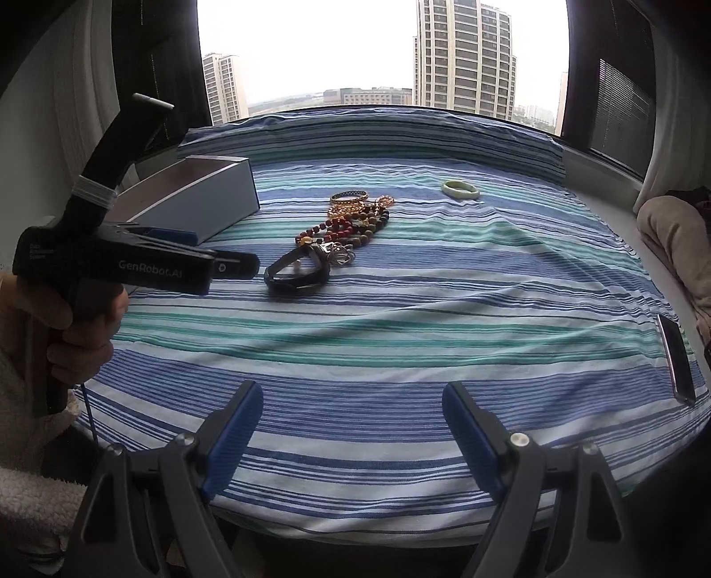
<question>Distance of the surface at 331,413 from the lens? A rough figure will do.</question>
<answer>about 20 cm</answer>
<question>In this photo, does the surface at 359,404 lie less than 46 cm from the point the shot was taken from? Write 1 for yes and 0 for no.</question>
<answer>1</answer>
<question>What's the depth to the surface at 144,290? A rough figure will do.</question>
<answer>about 32 cm</answer>
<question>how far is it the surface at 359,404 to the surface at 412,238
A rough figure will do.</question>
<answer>about 24 cm</answer>
